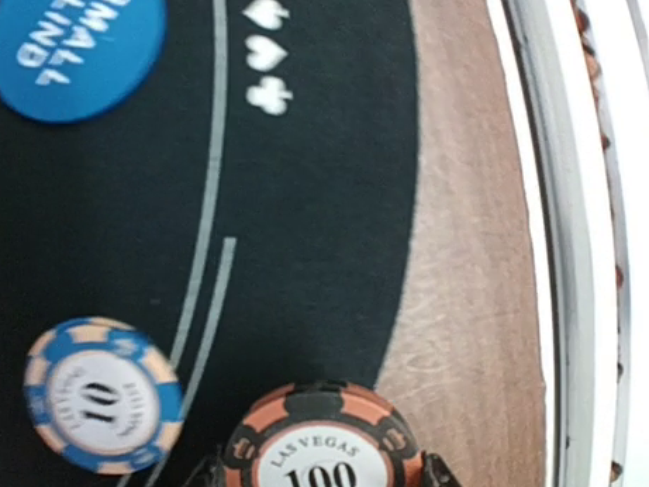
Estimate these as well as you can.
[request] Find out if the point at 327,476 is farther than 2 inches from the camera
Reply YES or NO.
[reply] YES
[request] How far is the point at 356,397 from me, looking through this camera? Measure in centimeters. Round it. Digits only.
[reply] 8
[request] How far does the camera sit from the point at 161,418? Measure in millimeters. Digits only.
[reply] 105
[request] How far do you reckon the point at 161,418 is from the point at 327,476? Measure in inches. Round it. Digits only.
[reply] 2
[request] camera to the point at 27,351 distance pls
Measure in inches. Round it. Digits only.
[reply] 4
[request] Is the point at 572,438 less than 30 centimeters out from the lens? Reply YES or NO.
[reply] YES
